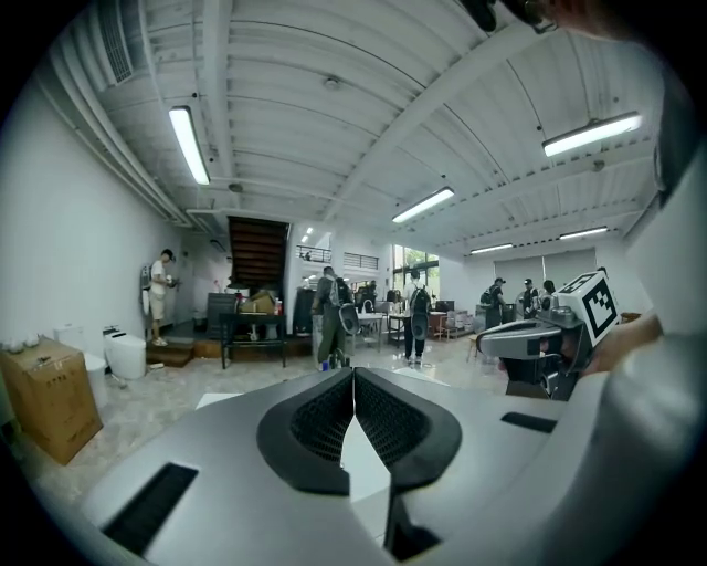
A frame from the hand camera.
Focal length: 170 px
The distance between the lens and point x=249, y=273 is 4365 mm.
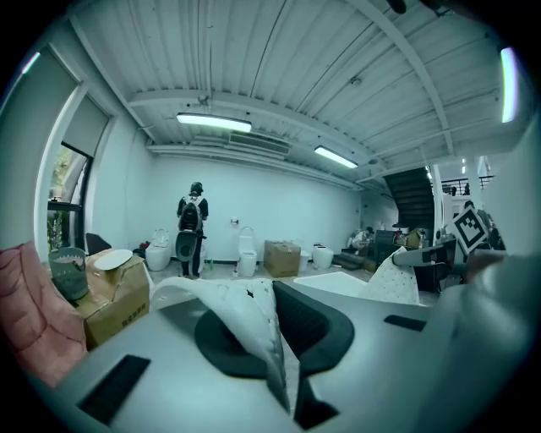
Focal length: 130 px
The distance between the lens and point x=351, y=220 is 4402 mm.
